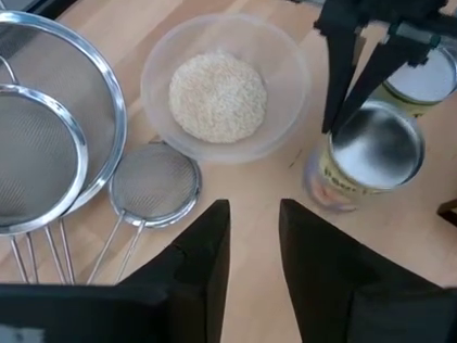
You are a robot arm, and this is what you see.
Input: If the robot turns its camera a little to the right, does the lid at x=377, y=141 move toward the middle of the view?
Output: yes
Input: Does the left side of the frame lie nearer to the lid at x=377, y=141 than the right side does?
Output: no
